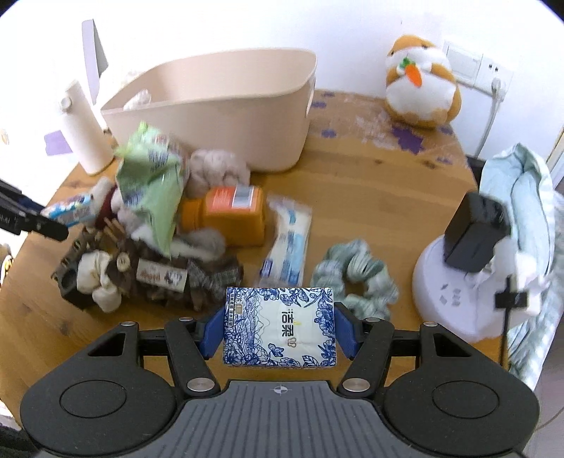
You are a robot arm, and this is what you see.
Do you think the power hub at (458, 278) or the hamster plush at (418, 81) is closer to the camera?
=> the power hub
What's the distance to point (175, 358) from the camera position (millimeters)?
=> about 67 mm
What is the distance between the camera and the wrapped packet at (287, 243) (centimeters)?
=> about 24.4 cm
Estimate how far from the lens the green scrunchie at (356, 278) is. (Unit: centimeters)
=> about 21.5 cm
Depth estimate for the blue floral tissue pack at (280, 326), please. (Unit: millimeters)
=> about 120 mm
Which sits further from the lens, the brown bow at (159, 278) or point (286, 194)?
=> point (286, 194)
